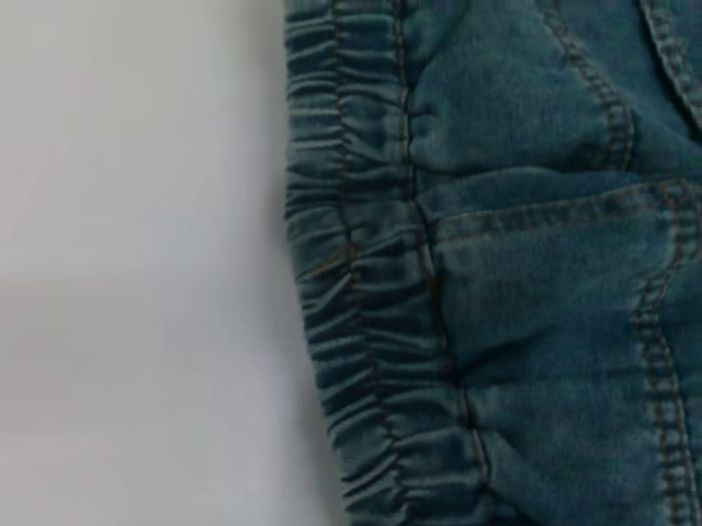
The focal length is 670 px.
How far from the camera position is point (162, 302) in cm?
22.1

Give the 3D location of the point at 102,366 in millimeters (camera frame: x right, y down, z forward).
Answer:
(-77, 32, 215)

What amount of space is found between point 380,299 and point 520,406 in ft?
0.17

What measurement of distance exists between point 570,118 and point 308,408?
0.415 ft

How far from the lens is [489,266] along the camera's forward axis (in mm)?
202

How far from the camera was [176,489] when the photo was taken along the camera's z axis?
204mm

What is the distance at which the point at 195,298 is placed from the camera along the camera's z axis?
22.2cm

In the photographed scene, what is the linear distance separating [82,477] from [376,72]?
16.2 cm

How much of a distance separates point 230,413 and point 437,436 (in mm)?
64

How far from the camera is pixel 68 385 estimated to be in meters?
0.21

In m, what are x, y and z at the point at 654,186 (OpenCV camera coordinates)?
(0.094, -0.024, 0.205)

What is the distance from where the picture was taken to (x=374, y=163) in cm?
22.2

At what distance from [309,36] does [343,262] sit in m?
0.08

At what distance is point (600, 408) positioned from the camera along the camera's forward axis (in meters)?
0.20

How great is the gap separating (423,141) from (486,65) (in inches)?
1.37

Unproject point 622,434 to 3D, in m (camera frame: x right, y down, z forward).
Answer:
(0.084, 0.051, 0.204)

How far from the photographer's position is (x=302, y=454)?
207 mm

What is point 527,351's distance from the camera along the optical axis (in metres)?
0.20
